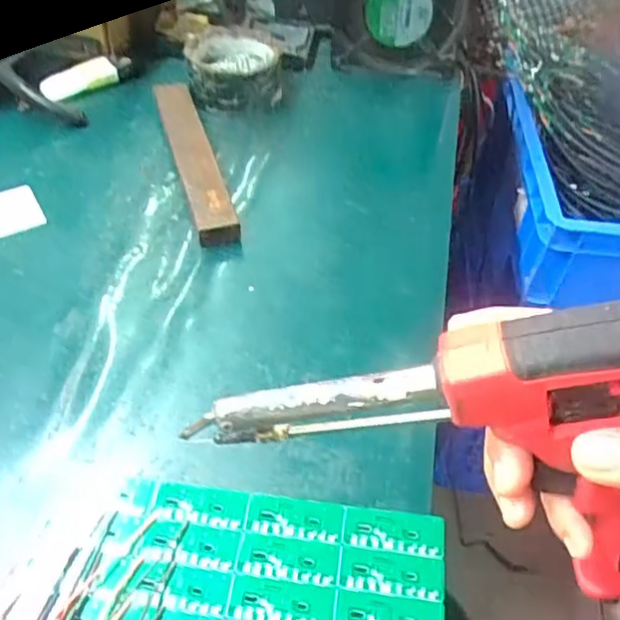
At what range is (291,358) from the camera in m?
0.388

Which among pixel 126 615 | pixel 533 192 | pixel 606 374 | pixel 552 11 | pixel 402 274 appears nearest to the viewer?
pixel 606 374

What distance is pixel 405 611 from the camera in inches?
11.31

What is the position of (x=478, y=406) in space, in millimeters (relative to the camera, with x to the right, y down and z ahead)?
(56, 32, 213)

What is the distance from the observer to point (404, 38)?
581 mm

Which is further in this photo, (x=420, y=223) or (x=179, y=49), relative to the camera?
(x=179, y=49)

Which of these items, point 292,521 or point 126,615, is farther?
point 292,521

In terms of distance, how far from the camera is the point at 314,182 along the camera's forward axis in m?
0.513

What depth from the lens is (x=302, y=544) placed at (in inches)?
12.08

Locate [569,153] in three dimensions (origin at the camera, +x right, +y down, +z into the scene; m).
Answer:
(0.328, -0.198, 0.813)

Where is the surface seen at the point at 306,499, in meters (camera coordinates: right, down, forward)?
(-0.002, 0.098, 0.333)

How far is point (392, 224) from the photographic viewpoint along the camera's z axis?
0.475m

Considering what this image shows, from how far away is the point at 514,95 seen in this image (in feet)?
2.613

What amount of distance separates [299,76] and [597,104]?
470 millimetres

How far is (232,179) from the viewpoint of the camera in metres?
0.498

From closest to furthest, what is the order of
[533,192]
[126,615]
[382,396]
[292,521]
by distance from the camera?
1. [382,396]
2. [126,615]
3. [292,521]
4. [533,192]

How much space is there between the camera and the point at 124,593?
0.290m

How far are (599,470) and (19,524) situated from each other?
0.864 feet

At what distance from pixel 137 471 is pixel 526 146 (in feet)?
1.996

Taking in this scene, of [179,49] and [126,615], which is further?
[179,49]

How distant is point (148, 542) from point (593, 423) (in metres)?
0.207

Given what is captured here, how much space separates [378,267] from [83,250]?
0.669ft

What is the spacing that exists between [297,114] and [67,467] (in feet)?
1.193
